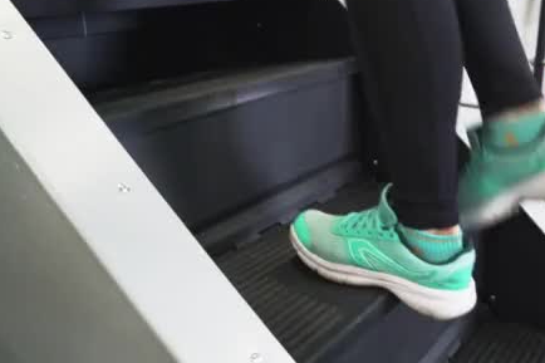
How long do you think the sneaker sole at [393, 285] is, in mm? Roughly 242 mm.
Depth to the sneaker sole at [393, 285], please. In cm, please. Looks like 125.0 cm.
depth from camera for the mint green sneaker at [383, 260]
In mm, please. Estimated at 1240 mm.
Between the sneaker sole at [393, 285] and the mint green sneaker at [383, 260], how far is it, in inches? 1.5 in or so.
